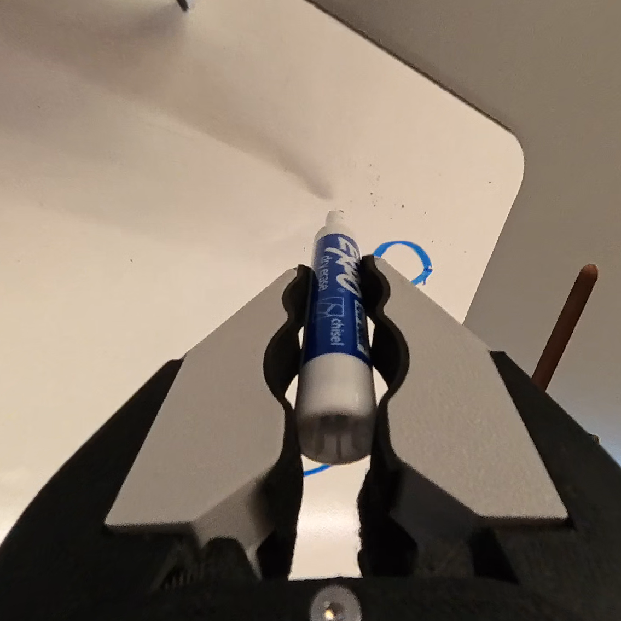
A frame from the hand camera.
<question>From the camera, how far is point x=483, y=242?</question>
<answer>9.1 inches</answer>
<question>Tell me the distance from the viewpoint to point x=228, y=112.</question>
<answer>6.6 inches</answer>
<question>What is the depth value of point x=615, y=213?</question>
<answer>10.5 inches</answer>
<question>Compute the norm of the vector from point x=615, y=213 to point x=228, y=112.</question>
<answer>9.7 inches</answer>
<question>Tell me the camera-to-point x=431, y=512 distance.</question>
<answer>2.6 inches</answer>
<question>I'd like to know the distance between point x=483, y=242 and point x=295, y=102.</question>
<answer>4.9 inches</answer>
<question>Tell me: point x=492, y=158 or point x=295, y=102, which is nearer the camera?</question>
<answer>Point x=295, y=102</answer>
